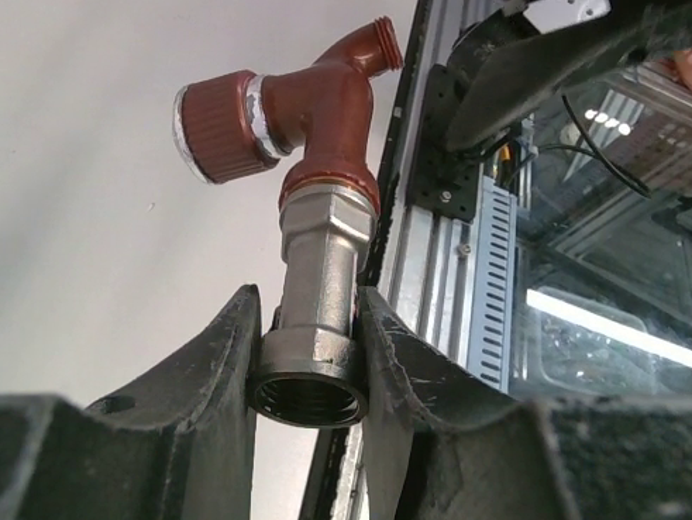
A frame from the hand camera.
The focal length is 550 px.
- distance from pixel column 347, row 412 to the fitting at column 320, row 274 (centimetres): 3.2
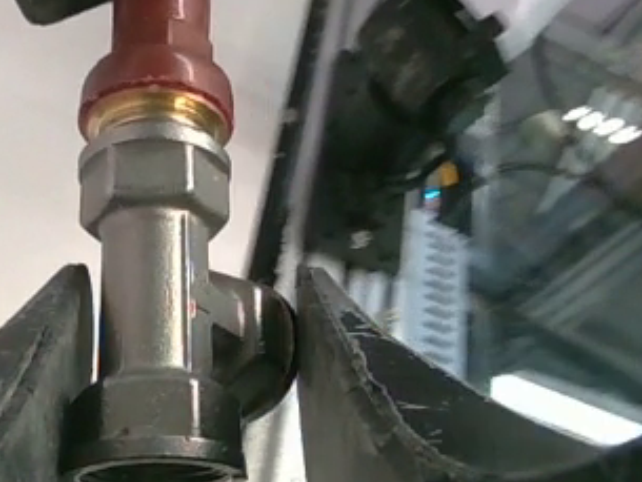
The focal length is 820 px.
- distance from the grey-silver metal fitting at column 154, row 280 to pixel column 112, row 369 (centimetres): 2.4
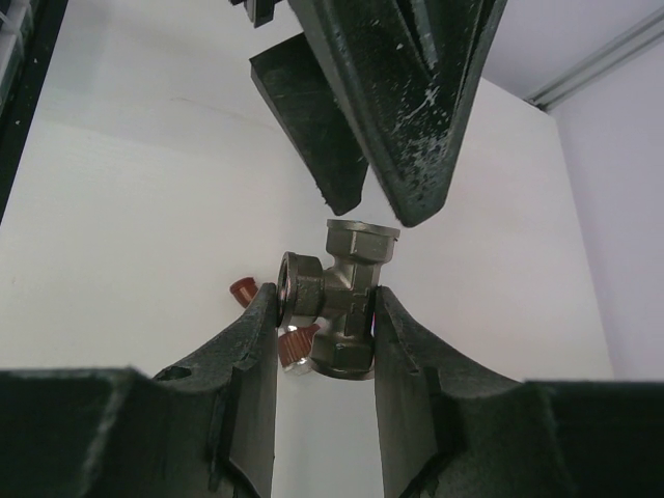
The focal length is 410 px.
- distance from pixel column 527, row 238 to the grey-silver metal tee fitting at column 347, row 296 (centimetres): 48.5
